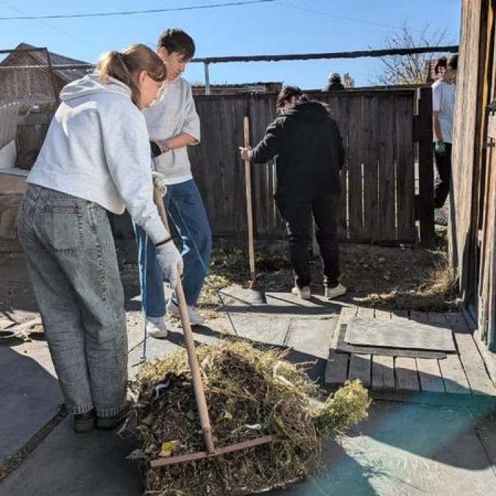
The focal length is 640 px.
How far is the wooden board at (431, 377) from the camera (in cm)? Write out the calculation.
Opposite edges: (427, 359), (433, 392)
True span: about 18.3 cm
Apparent span = sqrt((433 - 427)^2 + (392 - 359)^2) = 34 px
Depth = focal length * true span / apparent span = 640 * 18.3 / 34 = 344.5 cm
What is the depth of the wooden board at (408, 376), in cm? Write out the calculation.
Opposite edges: (405, 357), (408, 391)
True span: about 18.4 cm
Apparent span = sqrt((408 - 405)^2 + (391 - 357)^2) = 34 px
Depth = focal length * true span / apparent span = 640 * 18.4 / 34 = 346.4 cm
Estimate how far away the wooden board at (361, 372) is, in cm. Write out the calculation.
Opposite edges: (366, 354), (366, 386)
True span: about 17.8 cm
Apparent span = 386 - 354 = 32 px
Depth = focal length * true span / apparent span = 640 * 17.8 / 32 = 356.0 cm
